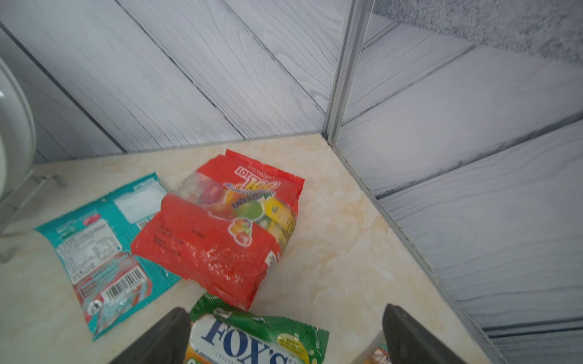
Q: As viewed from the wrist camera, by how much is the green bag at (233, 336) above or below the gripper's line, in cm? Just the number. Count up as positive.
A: -9.9
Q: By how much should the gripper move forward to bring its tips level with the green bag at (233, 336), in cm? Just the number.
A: 4.7
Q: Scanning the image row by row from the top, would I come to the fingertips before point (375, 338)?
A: yes
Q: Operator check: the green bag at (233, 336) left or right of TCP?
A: left
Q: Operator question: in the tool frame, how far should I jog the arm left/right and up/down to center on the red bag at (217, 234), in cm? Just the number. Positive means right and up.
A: -6.8, -3.1
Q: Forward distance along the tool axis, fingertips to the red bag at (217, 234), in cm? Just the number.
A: 9.4
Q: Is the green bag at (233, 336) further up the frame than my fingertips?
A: no
